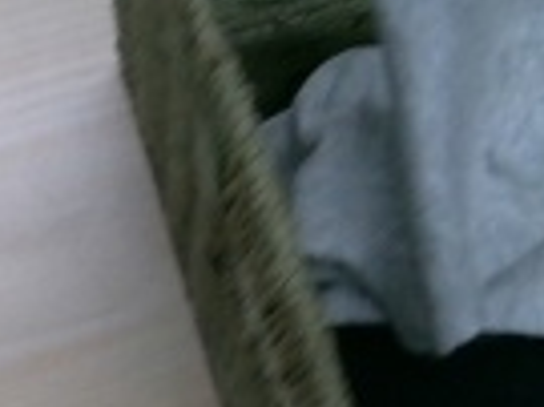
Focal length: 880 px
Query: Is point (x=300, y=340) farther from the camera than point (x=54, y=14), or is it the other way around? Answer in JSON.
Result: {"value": "point (x=54, y=14)"}
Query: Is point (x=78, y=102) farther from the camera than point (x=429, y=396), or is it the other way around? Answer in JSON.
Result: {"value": "point (x=78, y=102)"}
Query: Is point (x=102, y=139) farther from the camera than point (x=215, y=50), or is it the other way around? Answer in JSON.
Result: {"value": "point (x=102, y=139)"}
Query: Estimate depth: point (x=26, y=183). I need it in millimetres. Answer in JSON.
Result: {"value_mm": 265}
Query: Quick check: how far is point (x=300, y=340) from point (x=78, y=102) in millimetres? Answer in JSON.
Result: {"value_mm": 154}
